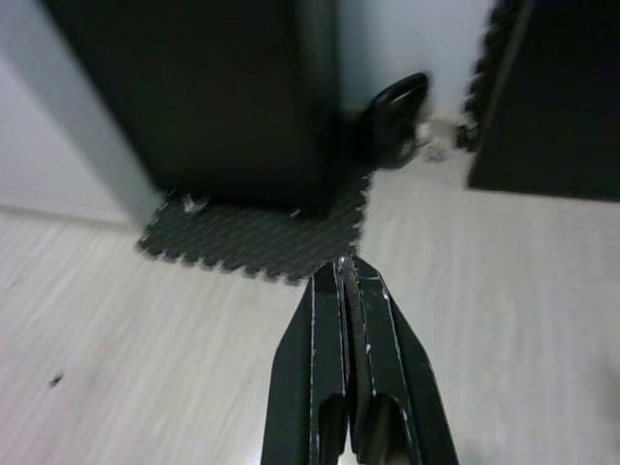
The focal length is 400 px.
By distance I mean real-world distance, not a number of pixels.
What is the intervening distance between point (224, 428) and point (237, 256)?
40.1 cm

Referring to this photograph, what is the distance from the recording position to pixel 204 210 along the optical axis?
110.4 cm

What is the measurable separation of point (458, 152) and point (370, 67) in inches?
13.58

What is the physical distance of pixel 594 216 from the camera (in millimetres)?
960

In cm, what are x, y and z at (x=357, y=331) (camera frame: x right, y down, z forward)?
(0.8, 2.0, 7.9)

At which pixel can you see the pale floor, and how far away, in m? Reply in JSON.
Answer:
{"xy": [146, 339], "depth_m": 0.926}

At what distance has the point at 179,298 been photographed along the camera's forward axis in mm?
973

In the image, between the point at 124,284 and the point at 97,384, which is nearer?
the point at 97,384

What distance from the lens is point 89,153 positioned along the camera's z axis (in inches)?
34.12

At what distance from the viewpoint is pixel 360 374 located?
0.236ft

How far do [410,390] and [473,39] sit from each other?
1.016m

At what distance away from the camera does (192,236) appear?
106.3 centimetres

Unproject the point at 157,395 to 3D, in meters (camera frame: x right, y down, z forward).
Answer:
(-0.346, 0.354, 0.851)

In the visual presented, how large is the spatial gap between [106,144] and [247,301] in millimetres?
487

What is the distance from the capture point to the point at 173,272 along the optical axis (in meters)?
1.016

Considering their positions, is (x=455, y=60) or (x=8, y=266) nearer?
(x=455, y=60)

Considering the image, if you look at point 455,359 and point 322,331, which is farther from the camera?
point 455,359

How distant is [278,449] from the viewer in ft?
0.205
